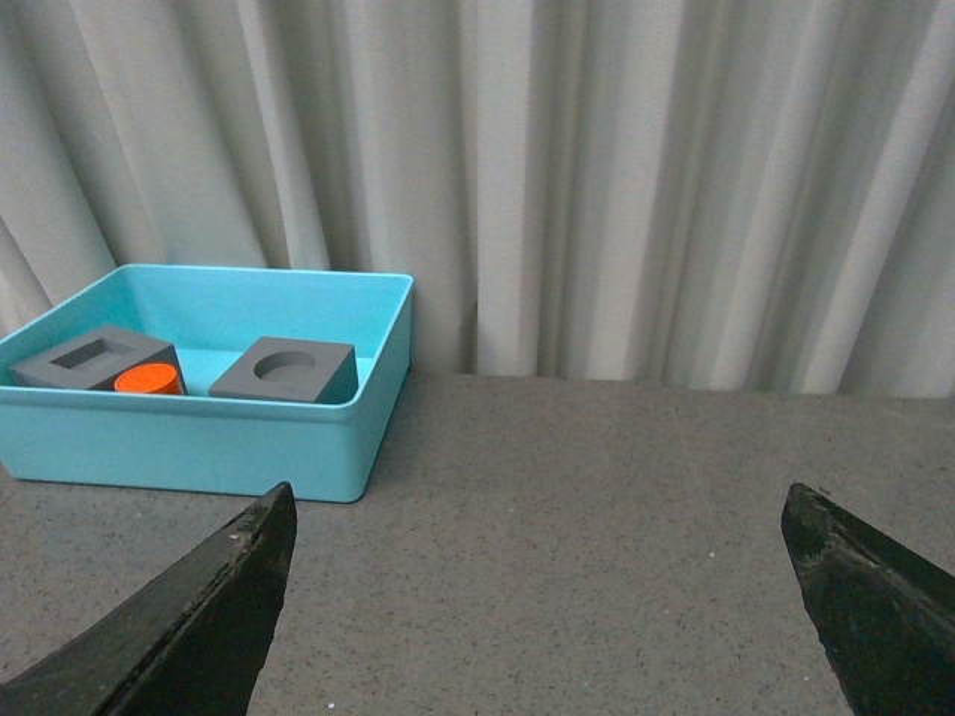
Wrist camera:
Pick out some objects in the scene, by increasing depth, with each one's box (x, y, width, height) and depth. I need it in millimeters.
1. light blue plastic bin: [0, 266, 413, 237], 445 mm
2. orange cylinder: [113, 362, 72, 33], 476 mm
3. gray block: [209, 337, 149, 67], 514 mm
4. gray block: [9, 325, 173, 66], 526 mm

